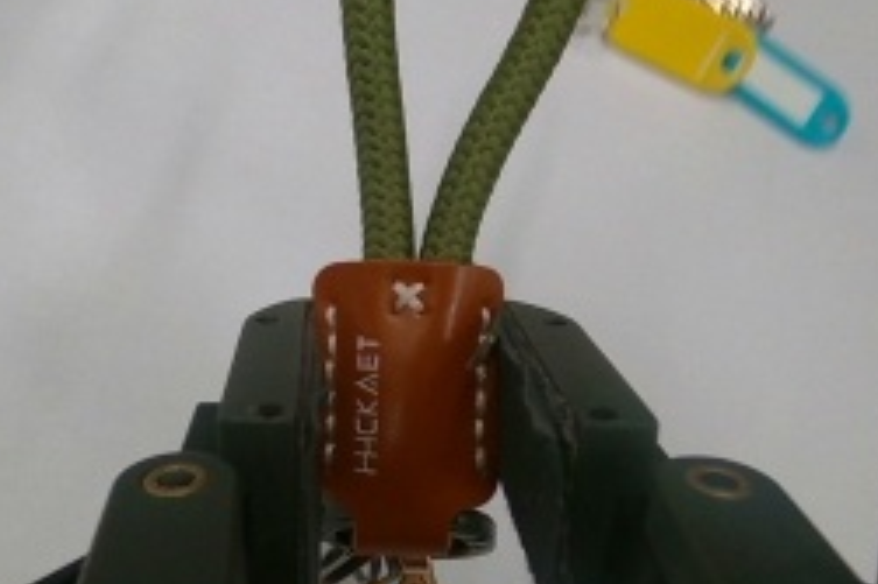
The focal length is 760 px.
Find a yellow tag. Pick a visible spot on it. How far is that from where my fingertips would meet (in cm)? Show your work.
Where the fingertips would meet: pixel (390, 345), depth ≈ 10.8 cm
Yellow tag: pixel (687, 40), depth ≈ 22.9 cm
Ahead = object depth − fingertip depth = 22.9 − 10.8 = 12.1 cm
Right of the fingertips ≈ 9.6 cm
Down from the fingertips ≈ -9.8 cm
Total distance = √(ahead² + right² + down²) = √(12.1² + 9.6² + (-9.8)²) = 18.3 cm
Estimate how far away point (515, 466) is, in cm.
9.6
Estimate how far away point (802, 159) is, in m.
0.24
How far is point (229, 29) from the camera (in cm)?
21.0
